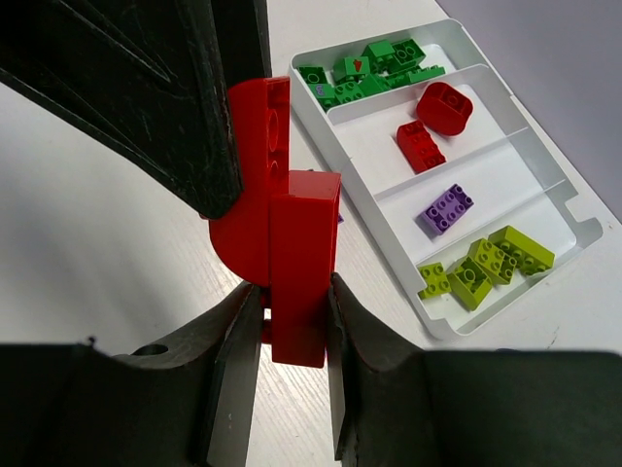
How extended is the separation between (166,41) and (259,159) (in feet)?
0.118

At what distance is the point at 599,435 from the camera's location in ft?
0.097

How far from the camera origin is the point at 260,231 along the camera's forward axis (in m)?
0.115

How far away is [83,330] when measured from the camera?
0.302 m

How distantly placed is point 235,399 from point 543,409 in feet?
0.236

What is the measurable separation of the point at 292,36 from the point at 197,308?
1.163 ft

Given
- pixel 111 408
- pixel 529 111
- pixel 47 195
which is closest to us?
pixel 111 408

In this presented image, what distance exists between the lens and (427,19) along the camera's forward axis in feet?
1.832

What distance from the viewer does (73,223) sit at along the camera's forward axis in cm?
32.9

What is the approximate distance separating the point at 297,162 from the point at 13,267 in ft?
0.893

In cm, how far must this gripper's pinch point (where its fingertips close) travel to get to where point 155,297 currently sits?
22.0

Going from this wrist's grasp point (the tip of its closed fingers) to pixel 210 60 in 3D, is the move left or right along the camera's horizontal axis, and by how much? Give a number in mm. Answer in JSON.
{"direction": "left", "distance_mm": 18}

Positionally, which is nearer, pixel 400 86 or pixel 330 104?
pixel 330 104

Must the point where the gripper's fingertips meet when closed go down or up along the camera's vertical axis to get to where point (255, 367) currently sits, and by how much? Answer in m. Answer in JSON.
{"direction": "down", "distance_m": 0.024}

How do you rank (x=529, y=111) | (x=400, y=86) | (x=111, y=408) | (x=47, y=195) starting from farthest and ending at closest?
(x=529, y=111) → (x=400, y=86) → (x=47, y=195) → (x=111, y=408)

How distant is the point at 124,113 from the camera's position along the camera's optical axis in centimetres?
9.9

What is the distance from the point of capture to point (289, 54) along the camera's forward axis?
0.463 metres

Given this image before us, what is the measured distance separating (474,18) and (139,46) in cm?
60.0

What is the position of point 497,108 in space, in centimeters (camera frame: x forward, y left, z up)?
(50.4, -24.8, 17.5)

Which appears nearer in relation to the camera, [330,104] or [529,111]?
[330,104]

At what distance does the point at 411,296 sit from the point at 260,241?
29.6cm

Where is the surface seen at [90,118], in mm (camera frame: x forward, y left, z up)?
(98, 57, 31)

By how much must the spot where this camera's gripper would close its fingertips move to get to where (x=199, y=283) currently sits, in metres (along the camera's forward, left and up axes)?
(0.190, 0.093, -0.023)

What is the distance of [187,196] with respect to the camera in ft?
0.352

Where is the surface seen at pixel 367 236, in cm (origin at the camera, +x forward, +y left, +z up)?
(40.2, -6.0, 0.2)

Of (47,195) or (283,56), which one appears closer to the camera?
(47,195)

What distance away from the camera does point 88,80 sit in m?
0.096
